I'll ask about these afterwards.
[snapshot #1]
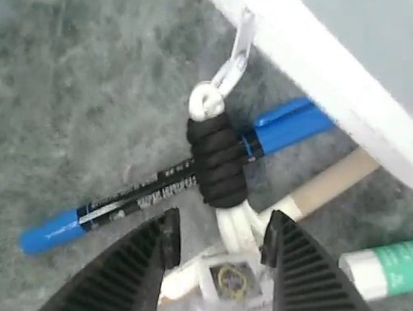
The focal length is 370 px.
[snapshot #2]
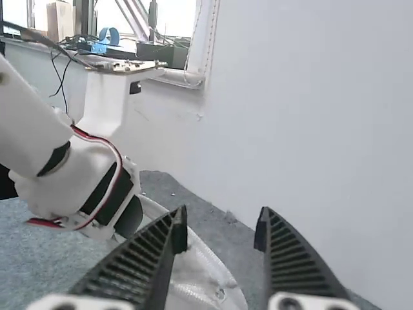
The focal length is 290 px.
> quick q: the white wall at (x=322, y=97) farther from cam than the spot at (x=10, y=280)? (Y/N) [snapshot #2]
Y
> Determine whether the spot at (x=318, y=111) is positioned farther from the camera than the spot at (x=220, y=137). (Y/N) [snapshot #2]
N
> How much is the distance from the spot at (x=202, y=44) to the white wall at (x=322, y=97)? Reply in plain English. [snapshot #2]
Measured in 3D, the distance from the spot at (x=202, y=44) to the white wall at (x=322, y=97) is 296mm.
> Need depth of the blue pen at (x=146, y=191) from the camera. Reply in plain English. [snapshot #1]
Relative to the camera, the blue pen at (x=146, y=191) sits at a depth of 147mm.
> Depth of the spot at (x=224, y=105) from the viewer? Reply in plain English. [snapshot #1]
The camera sees the spot at (x=224, y=105) at a depth of 136mm.
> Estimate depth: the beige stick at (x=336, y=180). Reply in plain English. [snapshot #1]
Measured from the camera, the beige stick at (x=336, y=180) is 150mm away.
